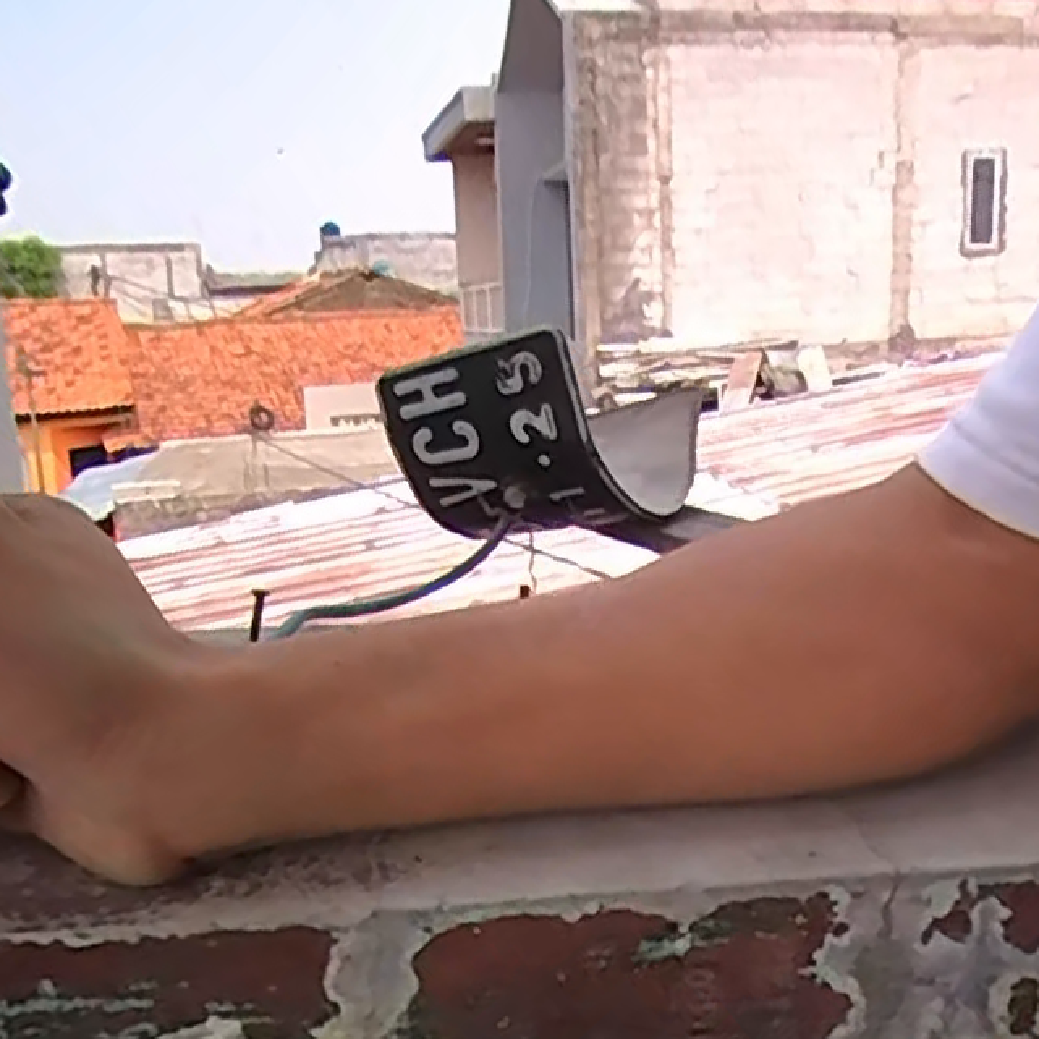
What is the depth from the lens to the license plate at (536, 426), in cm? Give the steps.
Edge pixels: (379, 410), (701, 410)
True span across the view ≈ 17.7 cm
Apparent span = 701 − 379 = 322 px
Focal length ≈ 1050 px
Depth = focal length × true span / apparent span = 1050 × 17.7 / 322 = 57.7 cm
